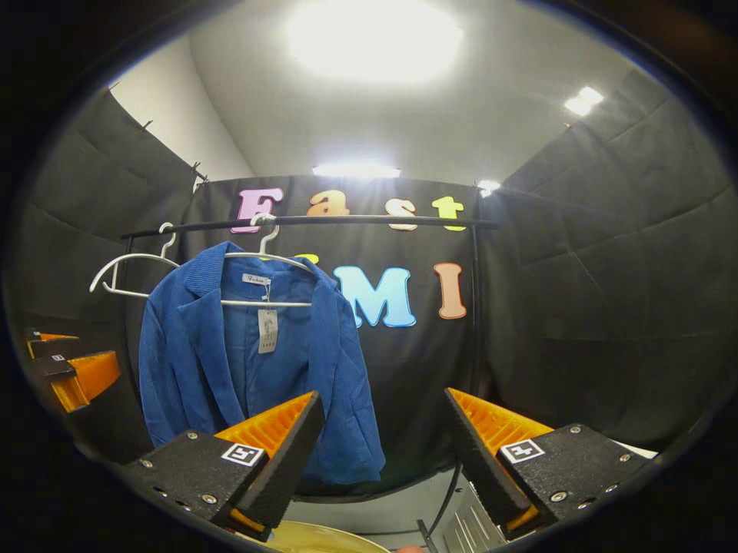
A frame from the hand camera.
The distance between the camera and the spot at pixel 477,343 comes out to 97.3cm.
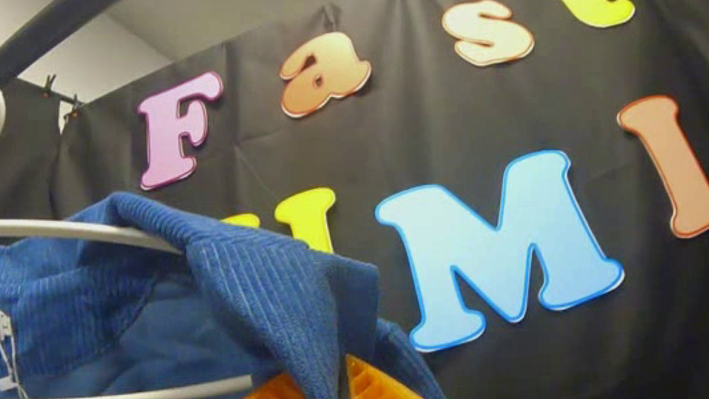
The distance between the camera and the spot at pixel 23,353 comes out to 13.7cm.
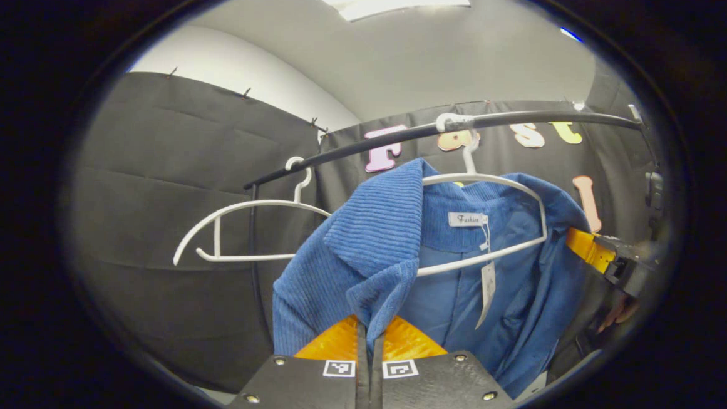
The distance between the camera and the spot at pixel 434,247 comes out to 19.4cm.
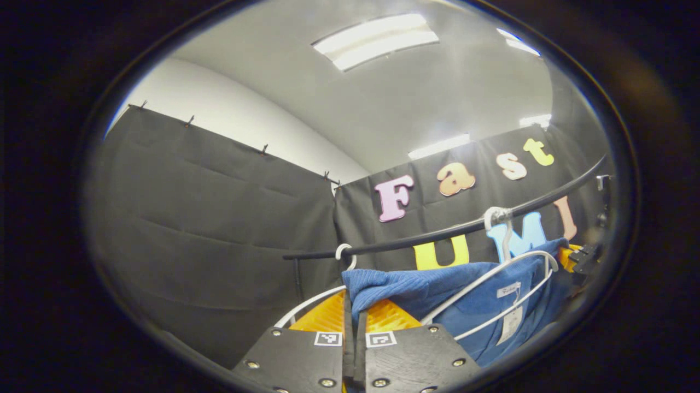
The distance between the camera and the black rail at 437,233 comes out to 24.7cm.
